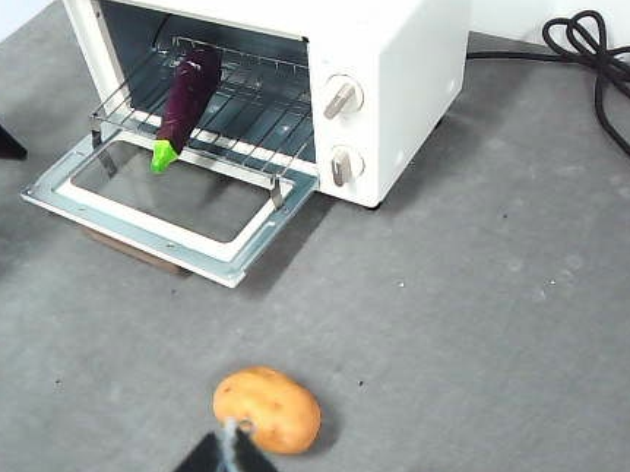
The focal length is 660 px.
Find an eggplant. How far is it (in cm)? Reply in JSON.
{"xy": [189, 103], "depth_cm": 68.0}
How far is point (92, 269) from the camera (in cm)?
70.3
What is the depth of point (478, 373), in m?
0.56
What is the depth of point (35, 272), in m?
0.71
